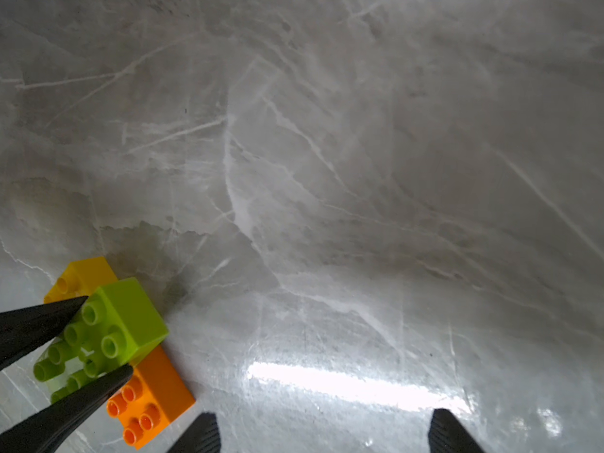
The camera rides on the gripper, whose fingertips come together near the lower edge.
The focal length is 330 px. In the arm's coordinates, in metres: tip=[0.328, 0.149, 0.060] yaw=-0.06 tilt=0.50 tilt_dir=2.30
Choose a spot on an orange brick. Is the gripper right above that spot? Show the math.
Orange brick: at (151, 401)
Where the gripper would land: (360, 355)
Gap right in the image ≈ -0.104 m
Gap up in the image ≈ -0.032 m
Image right, in the arm's axes = (cos(yaw), sin(yaw)) = (cos(-0.06), sin(-0.06)) = (0.998, -0.060)
Image up, in the arm's axes = (-sin(yaw), cos(yaw)) = (0.060, 0.998)
Move = gap right * image right + gap up * image up = -0.104 * (0.998, -0.060) + (-0.032) * (0.060, 0.998) = (-0.106, -0.026) m
Goal = tip + move = (0.328, 0.149) + (-0.106, -0.026) = (0.222, 0.123) m
Length of the move = sqrt((-0.106)^2 + (-0.026)^2) = 0.109 m
Lined up (within 0.02 m)? 0.109 >= 0.02, so no
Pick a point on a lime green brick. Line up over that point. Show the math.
Lime green brick: at (115, 330)
Where the gripper would land: (360, 355)
Gap right in the image ≈ -0.098 m
Gap up in the image ≈ 0.011 m
Image right, in the arm's axes = (cos(yaw), sin(yaw)) = (cos(-0.06), sin(-0.06)) = (0.998, -0.060)
Image up, in the arm's axes = (-sin(yaw), cos(yaw)) = (0.060, 0.998)
Move = gap right * image right + gap up * image up = -0.098 * (0.998, -0.060) + 0.011 * (0.060, 0.998) = (-0.097, 0.017) m
Goal = tip + move = (0.328, 0.149) + (-0.097, 0.017) = (0.231, 0.166) m
Length of the move = sqrt((-0.097)^2 + 0.017^2) = 0.098 m
Lined up before the move (within 0.02 m)? 0.098 >= 0.02, so no
